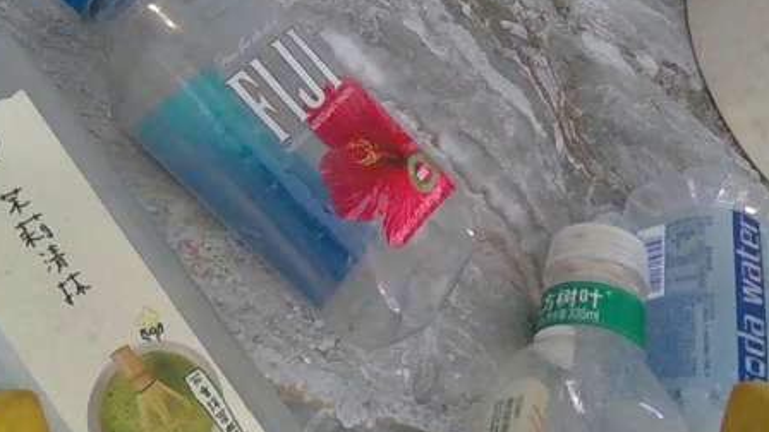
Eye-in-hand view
- After a horizontal flip of the picture, would the tea bottle at column 71, row 326 sit further to the right or left than the Fiji bottle at column 277, row 172?
Options: right | left
- right
- Which direction, left or right, would the tea bottle at column 71, row 326 travel in this view if relocated to the gripper's other side?
Options: left | right
- right
